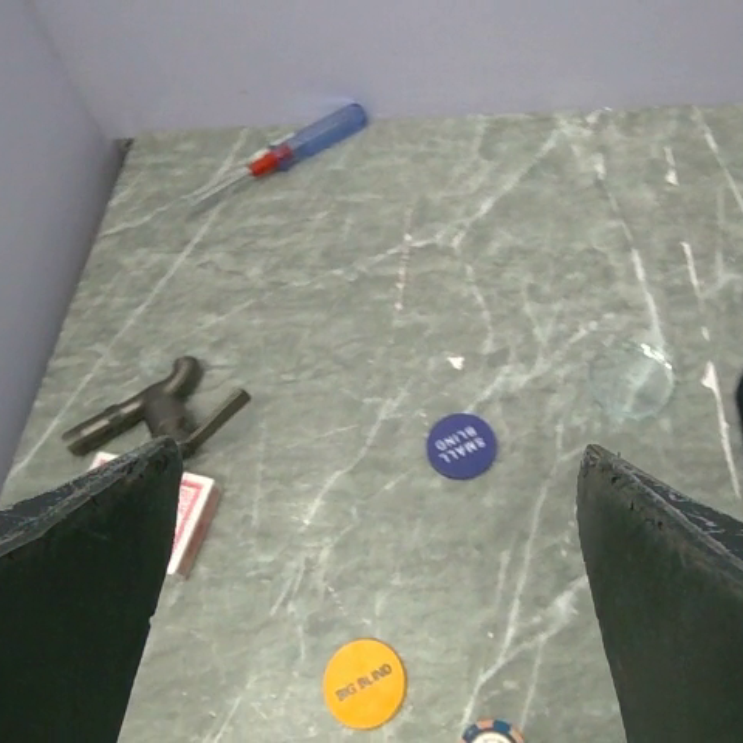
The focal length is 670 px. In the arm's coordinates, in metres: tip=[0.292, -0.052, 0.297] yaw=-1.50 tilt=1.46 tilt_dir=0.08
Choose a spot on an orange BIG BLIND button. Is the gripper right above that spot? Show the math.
Orange BIG BLIND button: pixel (364, 669)
Where the gripper would land: (432, 669)
Offset right in the image ~ -0.040 m
Offset up in the image ~ 0.000 m
Image right, in the arm's axes = (cos(yaw), sin(yaw)) = (cos(-1.50), sin(-1.50)) = (0.071, -0.997)
Image up, in the arm's axes = (-sin(yaw), cos(yaw)) = (0.997, 0.071)
Move = offset right * image right + offset up * image up = -0.040 * (0.071, -0.997) + 0.000 * (0.997, 0.071) = (-0.003, 0.040) m
New position = tip + move = (0.292, -0.052) + (-0.003, 0.040) = (0.289, -0.012) m
Length of the move = sqrt((-0.003)**2 + 0.040**2) = 0.040 m
Lined up (within 0.02 m)? 0.040 >= 0.02, so no
